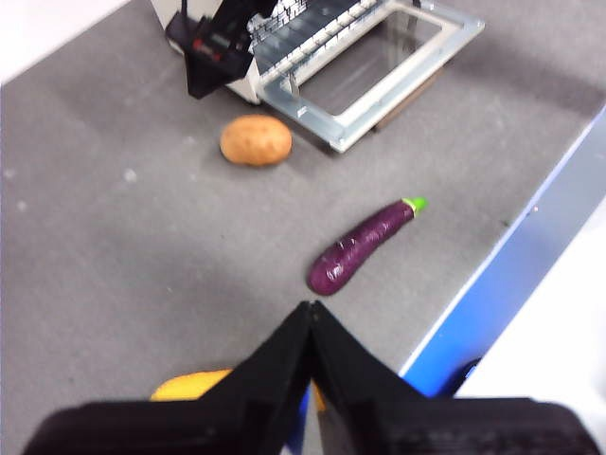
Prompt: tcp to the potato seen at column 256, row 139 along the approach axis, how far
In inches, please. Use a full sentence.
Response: The axial distance from the jaws to the potato seen at column 256, row 139 is 17.0 inches.

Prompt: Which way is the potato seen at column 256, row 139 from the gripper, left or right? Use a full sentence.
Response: From the hand's current position, the potato seen at column 256, row 139 is to the left.

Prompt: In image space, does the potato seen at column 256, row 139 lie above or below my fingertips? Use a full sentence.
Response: The potato seen at column 256, row 139 appears above the fingertips in the image.

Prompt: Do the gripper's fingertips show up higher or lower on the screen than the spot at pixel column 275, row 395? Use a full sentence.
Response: The gripper's fingertips are higher in the photo.

